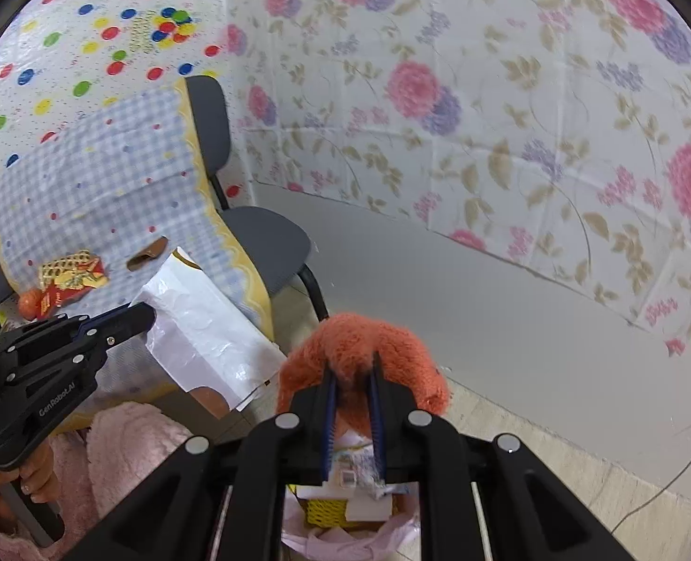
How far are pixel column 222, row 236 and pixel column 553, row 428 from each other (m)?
Approx. 0.873 meters
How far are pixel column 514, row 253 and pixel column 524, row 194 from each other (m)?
Approx. 0.109 meters
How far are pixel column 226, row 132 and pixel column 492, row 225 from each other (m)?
Approx. 0.585 meters
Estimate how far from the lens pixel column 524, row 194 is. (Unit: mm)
Approx. 383 millimeters
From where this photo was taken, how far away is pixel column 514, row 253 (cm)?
Approx. 44.4 centimeters
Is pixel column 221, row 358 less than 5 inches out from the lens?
No
